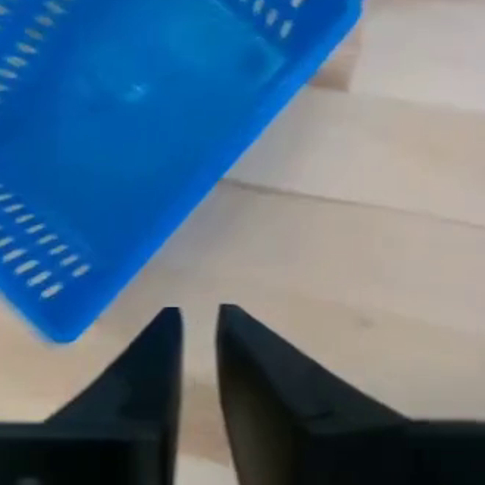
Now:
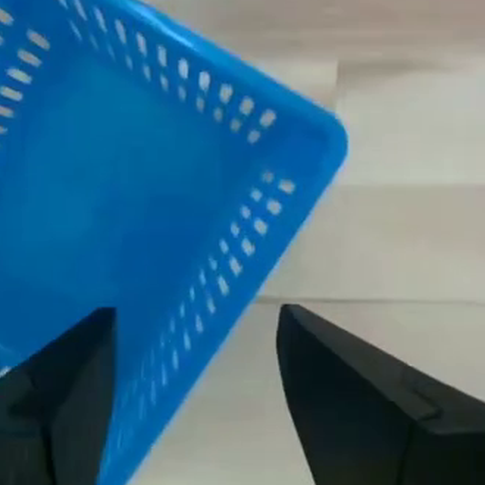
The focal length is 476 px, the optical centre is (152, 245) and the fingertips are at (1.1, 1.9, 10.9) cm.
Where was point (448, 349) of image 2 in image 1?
[426, 261]
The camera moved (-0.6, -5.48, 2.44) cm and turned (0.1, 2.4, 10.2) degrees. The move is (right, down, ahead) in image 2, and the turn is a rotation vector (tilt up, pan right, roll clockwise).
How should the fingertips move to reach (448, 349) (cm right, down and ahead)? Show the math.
Same point in image 1: (426, 261)
Lens distortion: small
With the camera's turn undone = (426, 261) rotated by (-0.1, -2.4, -10.2) degrees = (399, 216)
Disparity in y = 216 - 349 = -133 px
Pixels from centre = 216 - 245 = -29 px
Depth = (focal length * move down - pixels from centre * move ahead) / disparity = (476 * (-5.48) - (-29) * 2.44) / (-133) = (-2608.48 - (-70.76)) / (-133) = -2537.72 / (-133) = 19.1 cm
Right of the camera = (x - centre x) * depth / focal length = (448 - 152) * 19.1 / 476 = 11.9 cm
Down from the camera = (y - centre y) * depth / focal length = (349 - 245) * 19.1 / 476 = 4.2 cm
From the fingertips = (right, down, depth) - fingertips = (11.9, 4.2, 19.1) - (1.1, 1.9, 10.9) = (10.8, 2.3, 8.2) cm
Between the fingers? no
